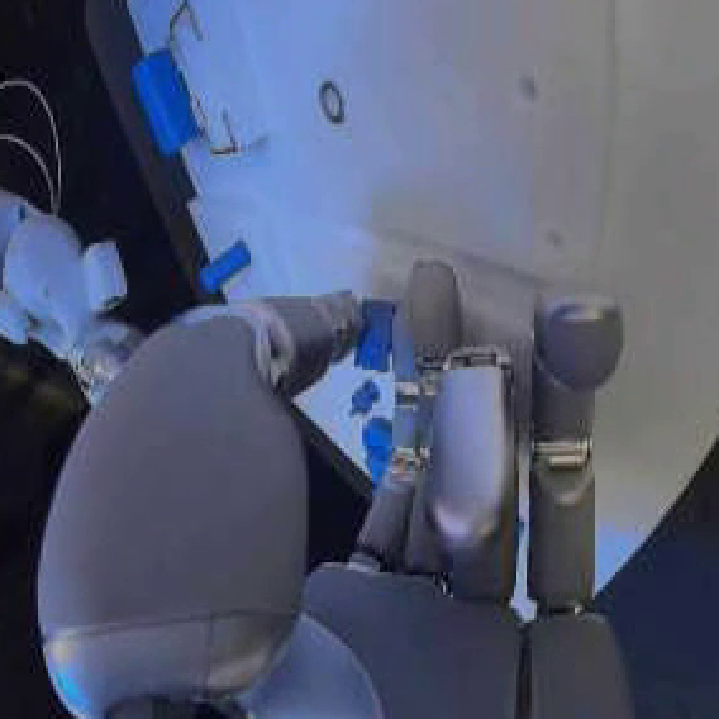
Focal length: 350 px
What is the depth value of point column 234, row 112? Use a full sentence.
The z-distance from the camera to point column 234, row 112 is 14.7 cm.
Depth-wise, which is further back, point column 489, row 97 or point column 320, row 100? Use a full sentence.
Of point column 489, row 97 and point column 320, row 100, the one farther from the camera is point column 320, row 100.
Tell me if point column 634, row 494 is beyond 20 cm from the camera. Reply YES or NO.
NO
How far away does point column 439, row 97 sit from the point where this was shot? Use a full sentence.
The distance between the lens and point column 439, row 97 is 8.3 cm.
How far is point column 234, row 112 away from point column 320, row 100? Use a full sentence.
Measured in 3D, the distance from point column 234, row 112 to point column 320, row 100 is 6.0 cm.
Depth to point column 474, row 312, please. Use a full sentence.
Relative to the camera, point column 474, row 312 sits at a depth of 12.1 cm.
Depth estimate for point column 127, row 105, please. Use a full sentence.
The range from the camera to point column 127, row 105 is 36.0 cm.
